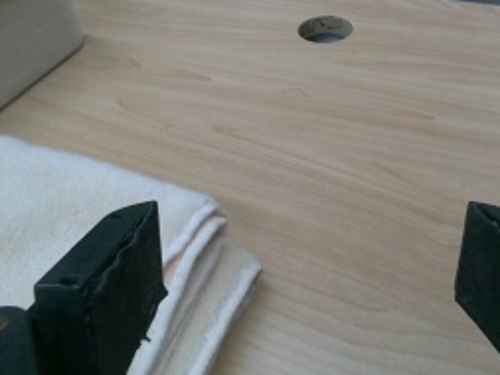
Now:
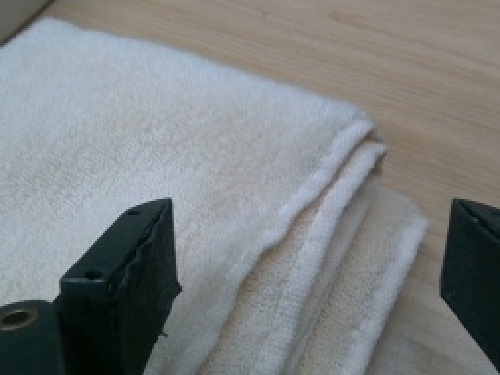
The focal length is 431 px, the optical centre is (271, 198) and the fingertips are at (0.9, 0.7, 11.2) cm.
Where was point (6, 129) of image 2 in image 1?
out of view
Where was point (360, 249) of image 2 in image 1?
[213, 283]
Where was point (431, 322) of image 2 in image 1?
[269, 334]
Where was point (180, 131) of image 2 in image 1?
[97, 213]
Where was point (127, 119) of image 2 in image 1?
[61, 206]
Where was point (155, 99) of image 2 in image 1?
[80, 193]
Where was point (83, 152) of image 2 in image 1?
[30, 228]
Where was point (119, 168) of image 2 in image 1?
[55, 238]
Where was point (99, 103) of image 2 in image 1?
[42, 196]
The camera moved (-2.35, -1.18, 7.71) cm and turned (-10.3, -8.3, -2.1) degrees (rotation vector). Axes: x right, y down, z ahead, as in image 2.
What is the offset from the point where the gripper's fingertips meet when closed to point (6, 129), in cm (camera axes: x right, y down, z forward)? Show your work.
In image 1: out of view, so can't triangulate
Depth ≈ 13.1 cm
Right of the camera = (x - centre x) * depth / focal length = (6 - 271) * 13.1 / 431 = -8.1 cm
Down from the camera = (y - centre y) * depth / focal length = (129 - 198) * 13.1 / 431 = -2.1 cm
From the fingertips = (right, down, depth) - fingertips = (-8.1, -2.1, 13.1) - (0.9, 0.7, 11.2) = (-9.0, -2.8, 1.9) cm
Between the fingers? no
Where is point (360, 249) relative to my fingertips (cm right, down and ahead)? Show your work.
In image 1: (213, 283)
Lens distortion: small
Without the rotation = (213, 283) rotated by (10.3, 8.3, 2.1) degrees = (275, 203)
Parallax in x = 275 - 360 = -85 px
Pixels from centre = 275 - 271 = 4 px
Depth = (focal length * move right - pixels from centre * move ahead) / parallax = (431 * (-2.35) - 4 * 7.71) / (-85) = (-1012.85 - 30.84) / (-85) = -1043.69 / (-85) = 12.3 cm
Right of the camera = (x - centre x) * depth / focal length = (360 - 271) * 12.3 / 431 = 2.5 cm
Down from the camera = (y - centre y) * depth / focal length = (249 - 198) * 12.3 / 431 = 1.5 cm
From the fingertips = (right, down, depth) - fingertips = (2.5, 1.5, 12.3) - (0.9, 0.7, 11.2) = (1.6, 0.8, 1.1) cm
Between the fingers? maybe
